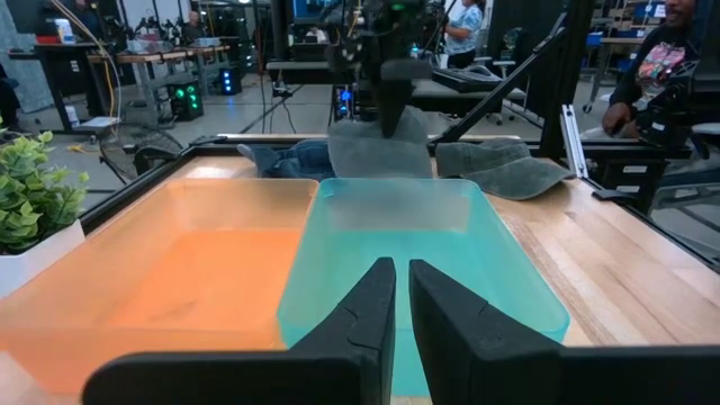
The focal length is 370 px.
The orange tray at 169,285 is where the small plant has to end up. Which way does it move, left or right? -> Right.
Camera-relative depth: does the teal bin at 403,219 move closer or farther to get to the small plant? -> Closer.
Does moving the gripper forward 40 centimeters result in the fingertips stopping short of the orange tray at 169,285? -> No.
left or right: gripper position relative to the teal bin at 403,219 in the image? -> Left.
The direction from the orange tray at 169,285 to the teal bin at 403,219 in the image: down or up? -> Up.
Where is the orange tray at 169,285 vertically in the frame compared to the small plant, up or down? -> Down.
